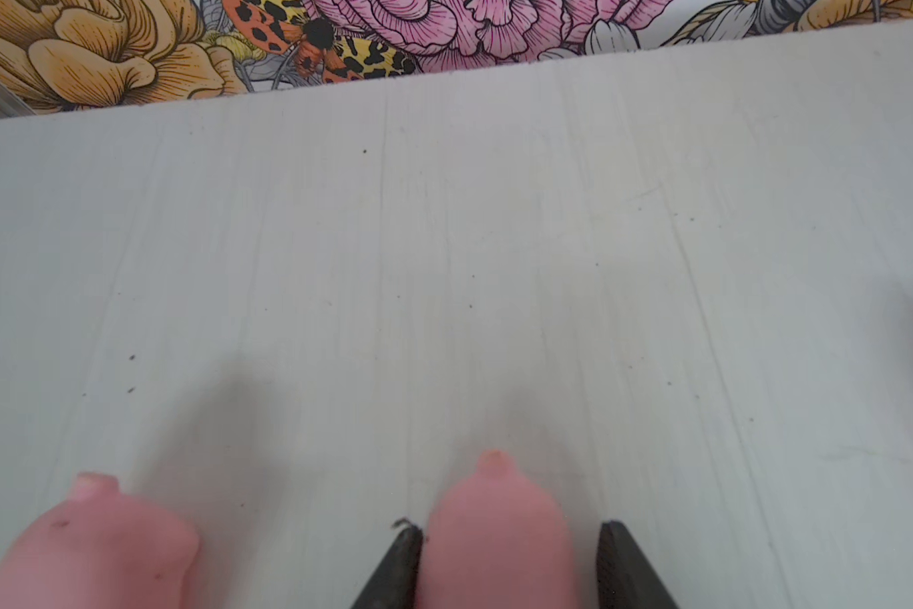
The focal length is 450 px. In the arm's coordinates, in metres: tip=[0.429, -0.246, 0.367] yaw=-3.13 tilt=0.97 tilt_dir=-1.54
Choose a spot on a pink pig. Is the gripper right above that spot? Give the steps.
Pink pig: at (495, 577)
Where the gripper would land: (511, 556)
Gap right in the image ≈ -0.003 m
Gap up in the image ≈ -0.004 m
Image right, in the arm's axes = (cos(yaw), sin(yaw)) = (cos(-3.13), sin(-3.13)) = (-1.000, -0.012)
Image up, in the arm's axes = (-sin(yaw), cos(yaw)) = (0.012, -1.000)
Move = gap right * image right + gap up * image up = -0.003 * (-1.000, -0.012) + (-0.004) * (0.012, -1.000) = (0.003, 0.004) m
Goal = tip + move = (0.429, -0.246) + (0.003, 0.004) = (0.432, -0.242) m
Distance to move = sqrt(0.003^2 + 0.004^2) = 0.005 m
Lined up (within 0.02 m)? 0.005 < 0.02, so yes
